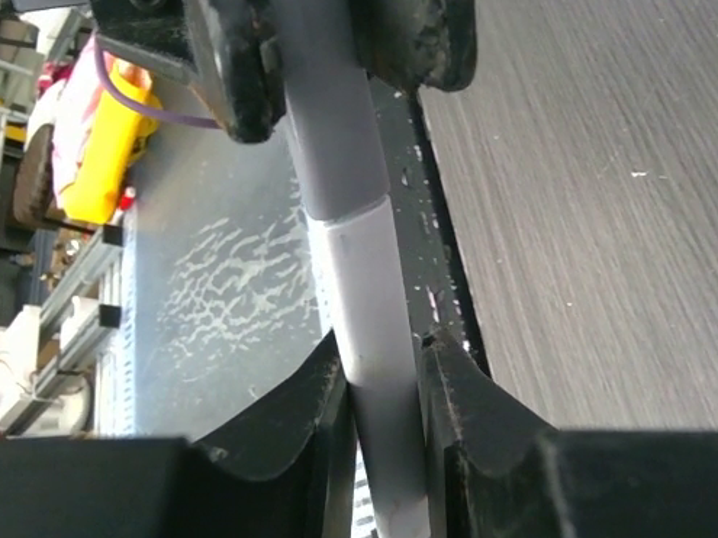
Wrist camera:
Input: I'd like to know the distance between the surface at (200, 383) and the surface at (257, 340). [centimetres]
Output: 10.0 centimetres.
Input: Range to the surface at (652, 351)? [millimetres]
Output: 271 millimetres.
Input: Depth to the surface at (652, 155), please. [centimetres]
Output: 28.8 centimetres.
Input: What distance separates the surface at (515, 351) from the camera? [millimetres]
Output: 330 millimetres.
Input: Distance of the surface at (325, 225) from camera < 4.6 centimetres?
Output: No.
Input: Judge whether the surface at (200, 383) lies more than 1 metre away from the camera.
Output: No.
